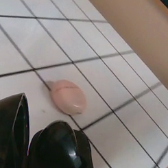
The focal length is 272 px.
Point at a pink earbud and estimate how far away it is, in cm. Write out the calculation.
Position in the image: (68, 96)
Endpoints: (62, 80), (74, 115)
Apparent span = √((74 - 62)² + (115 - 80)²) = 37 px
True span ≈ 4.7 cm
Depth = focal length · true span / apparent span = 272 · 4.7 / 37 = 34.6 cm
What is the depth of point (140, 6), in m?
0.69
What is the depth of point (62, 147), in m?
0.08
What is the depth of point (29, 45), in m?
0.39
